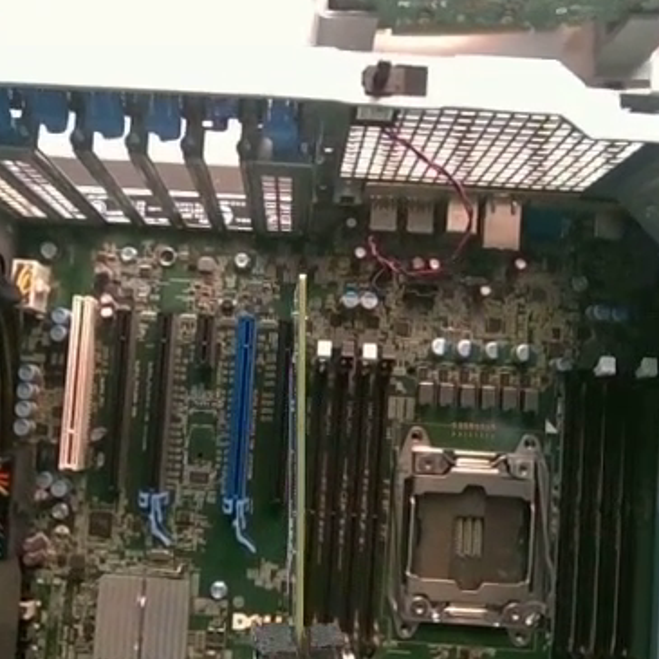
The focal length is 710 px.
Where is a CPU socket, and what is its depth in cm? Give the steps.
Location: (470, 542)
Endpoints: (466, 624), (476, 452)
Size in pixels = sqrt((476 - 466)^2 + (624 - 452)^2) = 172 px
Actual size ≈ 8.3 cm
Depth = focal length * actual size / size in pixels = 710 * 8.3 / 172 = 34.3 cm
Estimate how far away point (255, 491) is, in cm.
35.5
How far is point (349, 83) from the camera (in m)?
0.214
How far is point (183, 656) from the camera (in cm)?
34.4
